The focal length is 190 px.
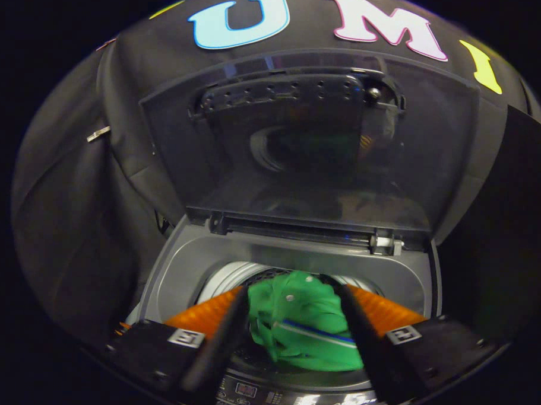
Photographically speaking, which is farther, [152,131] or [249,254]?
[249,254]

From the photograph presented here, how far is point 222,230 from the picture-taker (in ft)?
0.873

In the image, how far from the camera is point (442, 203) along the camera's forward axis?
0.468 ft

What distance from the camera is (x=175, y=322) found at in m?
0.080

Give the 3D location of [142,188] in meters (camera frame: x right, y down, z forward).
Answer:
(-0.560, -0.079, 0.711)

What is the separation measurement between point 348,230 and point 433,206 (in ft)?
0.341

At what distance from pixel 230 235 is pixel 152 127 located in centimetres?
20.1

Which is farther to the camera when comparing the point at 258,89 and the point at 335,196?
the point at 335,196

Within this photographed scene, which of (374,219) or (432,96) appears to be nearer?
(432,96)

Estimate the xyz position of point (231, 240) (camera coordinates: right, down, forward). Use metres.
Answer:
(-0.055, 0.059, 0.260)

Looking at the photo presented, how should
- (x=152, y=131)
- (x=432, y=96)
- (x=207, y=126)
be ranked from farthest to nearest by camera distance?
(x=152, y=131)
(x=207, y=126)
(x=432, y=96)

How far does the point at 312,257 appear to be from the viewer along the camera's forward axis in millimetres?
223

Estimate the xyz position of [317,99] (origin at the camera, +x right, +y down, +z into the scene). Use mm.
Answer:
(33, -92, 128)

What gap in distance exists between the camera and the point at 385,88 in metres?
0.104

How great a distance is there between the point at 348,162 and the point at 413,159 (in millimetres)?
61

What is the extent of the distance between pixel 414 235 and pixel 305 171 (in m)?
0.152

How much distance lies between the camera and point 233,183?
22.0cm

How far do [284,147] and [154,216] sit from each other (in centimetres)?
89.0

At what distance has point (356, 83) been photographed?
0.352ft

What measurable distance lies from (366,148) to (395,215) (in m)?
0.091

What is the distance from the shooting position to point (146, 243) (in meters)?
0.871

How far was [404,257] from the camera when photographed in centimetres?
17.1

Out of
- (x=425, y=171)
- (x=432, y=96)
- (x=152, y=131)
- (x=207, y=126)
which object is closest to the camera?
(x=432, y=96)
